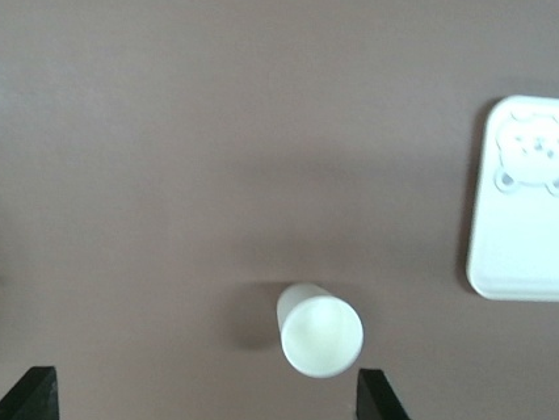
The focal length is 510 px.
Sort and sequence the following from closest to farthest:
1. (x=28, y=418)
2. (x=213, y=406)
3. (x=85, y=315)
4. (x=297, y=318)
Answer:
(x=28, y=418)
(x=297, y=318)
(x=85, y=315)
(x=213, y=406)

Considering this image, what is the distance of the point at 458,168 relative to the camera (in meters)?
0.567

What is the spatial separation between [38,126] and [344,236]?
0.334 m

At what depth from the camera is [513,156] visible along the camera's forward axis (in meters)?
0.574

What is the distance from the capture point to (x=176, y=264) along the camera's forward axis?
20.78 inches

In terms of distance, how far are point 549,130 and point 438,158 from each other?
128 millimetres

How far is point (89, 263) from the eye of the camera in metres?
0.511

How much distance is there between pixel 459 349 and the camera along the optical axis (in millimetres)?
601

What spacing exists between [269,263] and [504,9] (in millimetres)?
364

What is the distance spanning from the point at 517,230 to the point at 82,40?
506 millimetres

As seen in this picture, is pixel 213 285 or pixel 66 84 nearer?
pixel 66 84

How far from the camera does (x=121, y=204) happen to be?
508 millimetres

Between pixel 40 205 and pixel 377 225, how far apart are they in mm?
353

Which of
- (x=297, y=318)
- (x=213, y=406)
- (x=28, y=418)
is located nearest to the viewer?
(x=28, y=418)

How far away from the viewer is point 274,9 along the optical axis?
507mm

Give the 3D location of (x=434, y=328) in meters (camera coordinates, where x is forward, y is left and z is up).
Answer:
(0.591, -0.175, -0.134)

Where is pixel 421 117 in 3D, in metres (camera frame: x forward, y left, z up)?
(0.552, -0.150, 0.098)

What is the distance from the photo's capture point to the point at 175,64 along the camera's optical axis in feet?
1.632

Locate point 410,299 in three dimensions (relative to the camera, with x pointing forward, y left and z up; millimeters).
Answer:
(581, -144, -100)

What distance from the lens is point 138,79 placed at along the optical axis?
493mm

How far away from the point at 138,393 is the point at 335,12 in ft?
1.477

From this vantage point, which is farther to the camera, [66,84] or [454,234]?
[454,234]

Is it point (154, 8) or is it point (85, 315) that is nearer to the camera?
point (154, 8)
